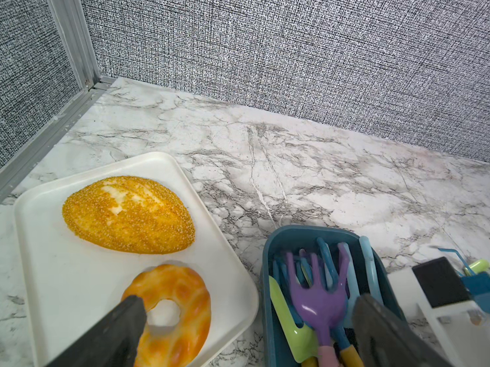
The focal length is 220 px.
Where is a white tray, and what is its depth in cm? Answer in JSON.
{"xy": [58, 279], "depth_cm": 25.8}
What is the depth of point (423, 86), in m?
0.55
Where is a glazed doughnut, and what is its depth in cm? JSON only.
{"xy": [175, 313], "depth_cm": 26.0}
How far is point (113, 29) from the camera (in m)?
0.49
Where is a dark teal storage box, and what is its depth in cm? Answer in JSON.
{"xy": [304, 231], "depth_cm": 29.9}
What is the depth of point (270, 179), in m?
0.43
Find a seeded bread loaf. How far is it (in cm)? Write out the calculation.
Pixel: (127, 214)
Edge pixels: (63, 205), (192, 222)
Apparent size = √((192 − 63)² + (222 − 205)²) = 130 px
Physical size ≈ 16.4 cm
Depth = focal length × physical size / apparent size = 220 × 16.4 / 130 = 27.8 cm
